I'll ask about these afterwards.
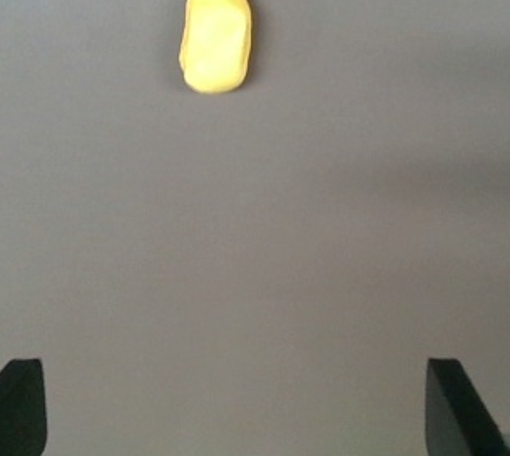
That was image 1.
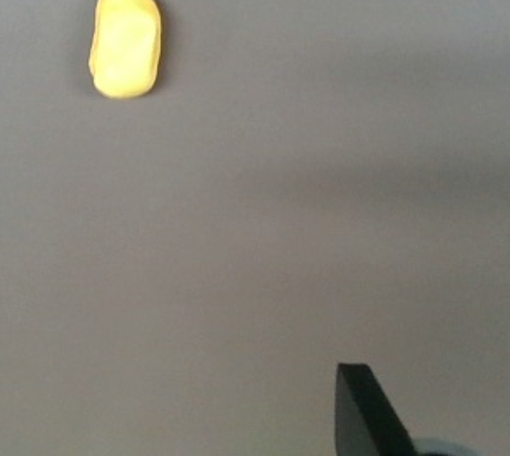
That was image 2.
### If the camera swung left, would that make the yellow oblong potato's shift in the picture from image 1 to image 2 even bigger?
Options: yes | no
no

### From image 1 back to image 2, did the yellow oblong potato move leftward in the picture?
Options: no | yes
yes

